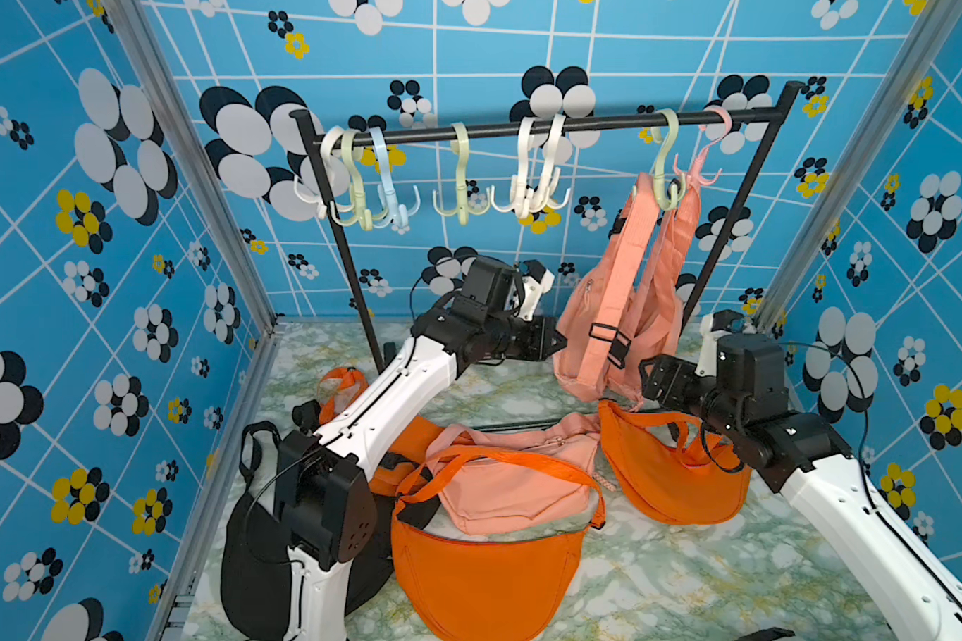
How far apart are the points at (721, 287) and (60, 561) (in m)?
1.295
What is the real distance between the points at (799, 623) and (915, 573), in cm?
46.7
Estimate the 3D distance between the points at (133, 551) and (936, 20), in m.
1.451
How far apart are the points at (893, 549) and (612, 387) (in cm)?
58.8
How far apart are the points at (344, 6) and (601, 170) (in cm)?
50.5
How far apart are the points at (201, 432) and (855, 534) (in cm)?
107.8
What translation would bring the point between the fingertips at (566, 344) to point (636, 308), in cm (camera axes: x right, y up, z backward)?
12.7, 6.3, -5.6
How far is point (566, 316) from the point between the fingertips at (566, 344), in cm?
15.9
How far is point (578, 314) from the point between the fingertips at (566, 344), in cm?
17.7
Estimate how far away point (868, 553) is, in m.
0.452
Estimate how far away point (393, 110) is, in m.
0.902
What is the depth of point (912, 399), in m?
0.847
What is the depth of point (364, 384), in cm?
107.8
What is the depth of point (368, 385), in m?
1.073
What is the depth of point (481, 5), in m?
0.787
